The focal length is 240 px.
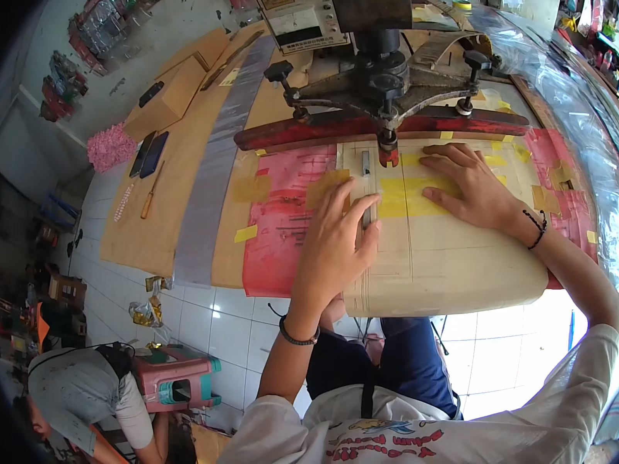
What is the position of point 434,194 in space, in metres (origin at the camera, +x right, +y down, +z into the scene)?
(0.168, -0.051, 0.286)

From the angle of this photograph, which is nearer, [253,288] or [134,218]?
[253,288]

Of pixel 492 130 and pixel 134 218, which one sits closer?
pixel 492 130

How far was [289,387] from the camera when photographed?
1.060 feet

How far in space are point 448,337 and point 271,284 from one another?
0.999 metres

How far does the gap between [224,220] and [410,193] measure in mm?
299

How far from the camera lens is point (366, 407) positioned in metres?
0.373

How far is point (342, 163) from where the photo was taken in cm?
35.8

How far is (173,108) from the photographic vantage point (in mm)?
566

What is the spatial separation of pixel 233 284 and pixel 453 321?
1.021m

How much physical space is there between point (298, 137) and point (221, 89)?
0.428 meters

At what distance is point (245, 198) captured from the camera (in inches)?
15.42

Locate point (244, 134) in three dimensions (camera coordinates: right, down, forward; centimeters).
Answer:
(-11.0, -16.1, 36.1)

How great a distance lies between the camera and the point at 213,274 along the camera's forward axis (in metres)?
0.362

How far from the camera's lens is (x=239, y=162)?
0.429m

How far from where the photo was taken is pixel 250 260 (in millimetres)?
348

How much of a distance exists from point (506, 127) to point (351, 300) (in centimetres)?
35.2

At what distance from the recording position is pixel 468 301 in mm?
256

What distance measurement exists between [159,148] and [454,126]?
28.24 inches

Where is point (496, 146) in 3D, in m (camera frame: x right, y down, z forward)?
(0.310, -0.144, 0.285)
